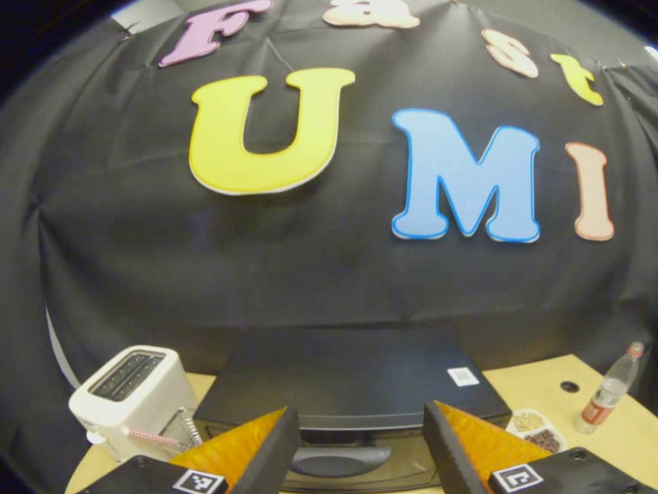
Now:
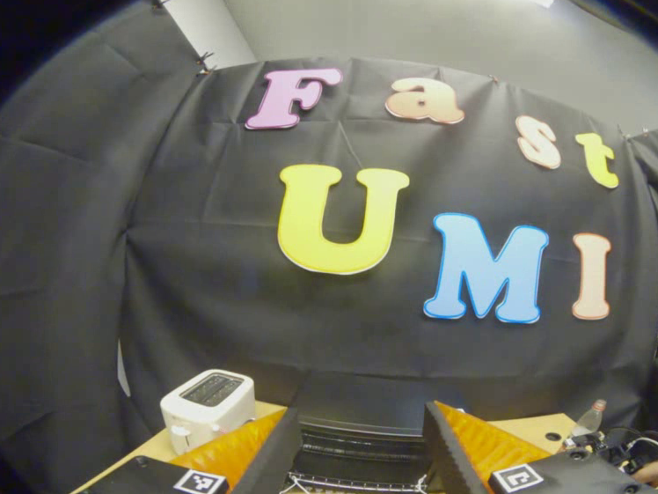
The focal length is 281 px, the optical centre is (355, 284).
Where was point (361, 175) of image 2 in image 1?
[292, 78]
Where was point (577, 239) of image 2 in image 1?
[570, 147]
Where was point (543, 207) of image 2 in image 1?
[525, 112]
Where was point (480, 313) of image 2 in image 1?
[467, 229]
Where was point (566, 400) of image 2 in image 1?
[578, 337]
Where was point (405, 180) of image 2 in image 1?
[349, 77]
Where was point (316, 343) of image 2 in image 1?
[256, 292]
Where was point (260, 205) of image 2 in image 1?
[170, 135]
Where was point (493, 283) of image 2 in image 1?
[480, 192]
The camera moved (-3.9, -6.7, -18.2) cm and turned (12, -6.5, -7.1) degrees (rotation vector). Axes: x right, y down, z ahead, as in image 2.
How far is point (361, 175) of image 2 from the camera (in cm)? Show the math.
In image 1: (292, 78)
Lens distortion: too large to triangulate
Estimated depth ~ 70.6 cm
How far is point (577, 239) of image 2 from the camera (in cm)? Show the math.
In image 1: (570, 147)
Lens distortion: too large to triangulate
Estimated depth ~ 66.8 cm
